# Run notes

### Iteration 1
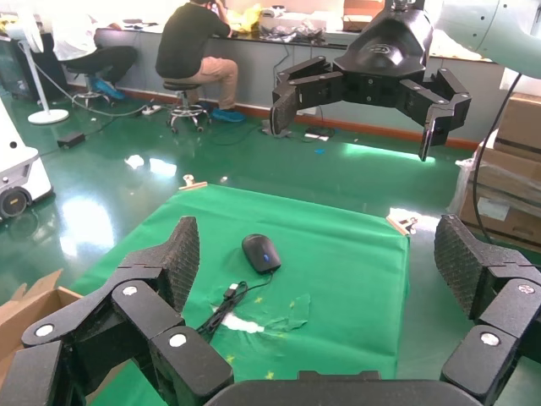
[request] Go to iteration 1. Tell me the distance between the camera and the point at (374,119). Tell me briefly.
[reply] Depth: 3.16 m.
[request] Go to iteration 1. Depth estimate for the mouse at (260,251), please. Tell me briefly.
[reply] About 0.73 m from the camera.

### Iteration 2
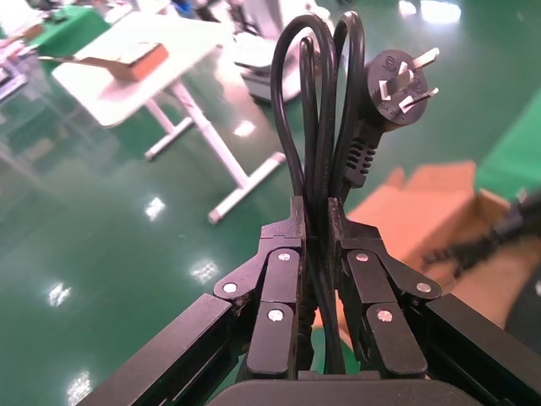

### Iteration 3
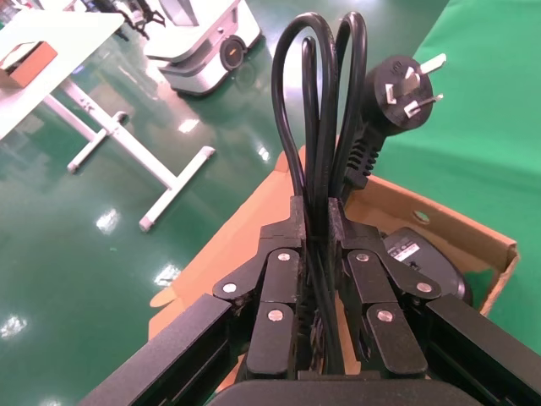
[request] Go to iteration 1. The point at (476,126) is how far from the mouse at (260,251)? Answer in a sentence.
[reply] My estimate is 2.61 m.
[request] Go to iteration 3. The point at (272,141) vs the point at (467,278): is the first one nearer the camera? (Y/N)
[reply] N
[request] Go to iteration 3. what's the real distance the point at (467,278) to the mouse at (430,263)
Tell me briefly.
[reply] Just about 0.05 m.
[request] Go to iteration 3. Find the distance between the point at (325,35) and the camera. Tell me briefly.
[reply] Depth: 0.15 m.
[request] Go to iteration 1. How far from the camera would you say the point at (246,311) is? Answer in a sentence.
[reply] That's 0.64 m.
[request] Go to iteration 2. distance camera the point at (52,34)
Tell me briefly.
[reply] Maybe 3.01 m.
